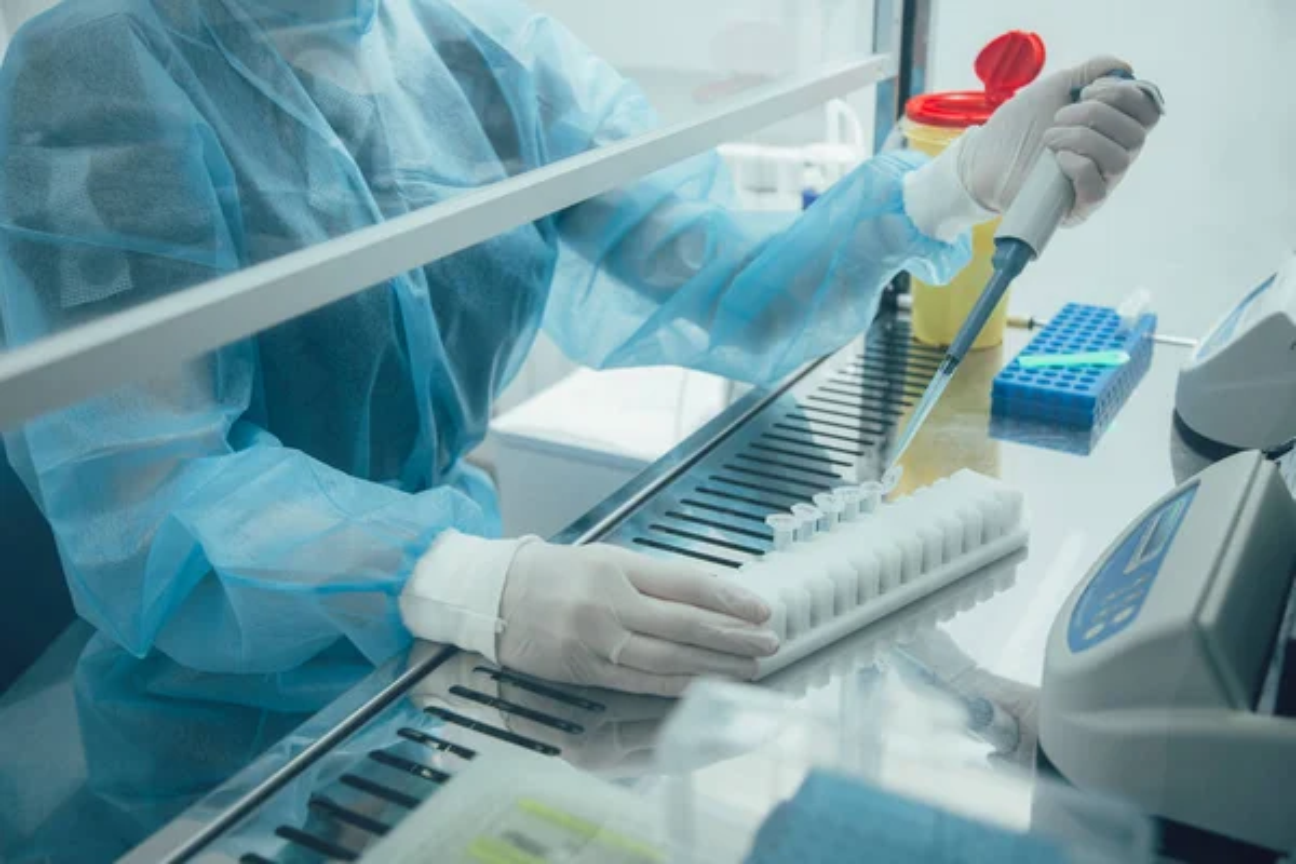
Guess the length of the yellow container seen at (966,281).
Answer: roughly 0.19 m
